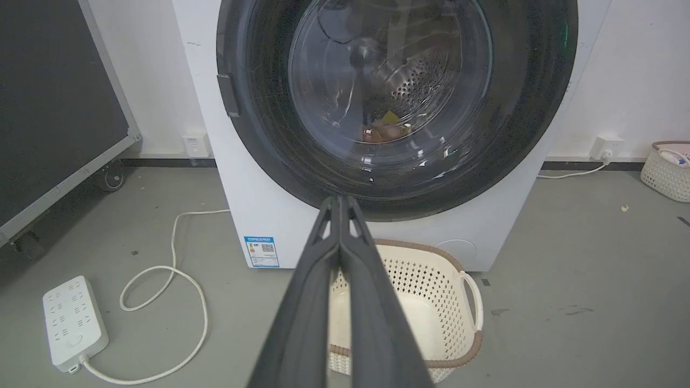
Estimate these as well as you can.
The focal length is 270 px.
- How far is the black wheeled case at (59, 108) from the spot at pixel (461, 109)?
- about 112.1 cm
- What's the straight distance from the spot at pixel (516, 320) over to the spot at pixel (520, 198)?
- about 29.6 cm
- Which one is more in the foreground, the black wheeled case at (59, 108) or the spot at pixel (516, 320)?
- the spot at pixel (516, 320)
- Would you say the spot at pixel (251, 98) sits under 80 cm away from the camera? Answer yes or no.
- yes
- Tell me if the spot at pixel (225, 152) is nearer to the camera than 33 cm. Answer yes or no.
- no
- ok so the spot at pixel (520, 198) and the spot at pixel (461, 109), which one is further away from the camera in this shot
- the spot at pixel (520, 198)
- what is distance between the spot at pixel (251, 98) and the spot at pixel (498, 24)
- about 37.0 cm
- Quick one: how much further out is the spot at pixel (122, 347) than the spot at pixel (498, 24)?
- about 19.5 cm
